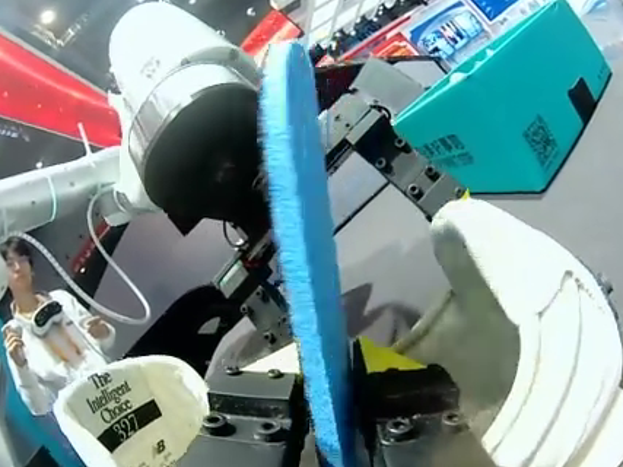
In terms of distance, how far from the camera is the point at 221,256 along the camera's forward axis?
2.520 m

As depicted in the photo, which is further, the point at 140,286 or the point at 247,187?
the point at 140,286

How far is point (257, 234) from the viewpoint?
175 millimetres

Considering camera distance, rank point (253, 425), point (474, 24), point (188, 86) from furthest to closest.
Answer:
point (474, 24) > point (188, 86) > point (253, 425)

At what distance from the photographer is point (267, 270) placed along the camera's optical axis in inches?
7.18

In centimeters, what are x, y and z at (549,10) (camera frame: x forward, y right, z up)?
(22.5, 29.5, 28.4)

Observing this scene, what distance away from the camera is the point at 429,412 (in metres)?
0.069

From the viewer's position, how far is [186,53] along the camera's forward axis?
6.61 inches

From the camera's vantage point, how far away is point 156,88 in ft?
0.365

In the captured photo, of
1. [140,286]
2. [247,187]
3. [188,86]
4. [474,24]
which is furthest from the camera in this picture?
[474,24]

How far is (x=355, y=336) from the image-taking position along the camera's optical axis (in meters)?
0.333

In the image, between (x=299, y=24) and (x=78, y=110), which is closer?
(x=78, y=110)

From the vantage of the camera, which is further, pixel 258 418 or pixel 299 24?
pixel 299 24

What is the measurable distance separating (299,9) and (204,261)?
6.492 meters

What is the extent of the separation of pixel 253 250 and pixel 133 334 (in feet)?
9.614

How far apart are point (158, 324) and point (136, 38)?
2.742m

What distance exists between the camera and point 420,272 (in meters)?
0.339

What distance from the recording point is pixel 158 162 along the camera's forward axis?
0.110 m

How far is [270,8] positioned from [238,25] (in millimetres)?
882

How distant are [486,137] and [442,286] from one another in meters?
0.159

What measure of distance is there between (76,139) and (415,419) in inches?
274.09

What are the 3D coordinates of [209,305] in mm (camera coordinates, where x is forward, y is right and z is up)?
(2487, -871, -610)

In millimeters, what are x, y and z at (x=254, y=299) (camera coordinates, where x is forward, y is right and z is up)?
(168, -32, -37)
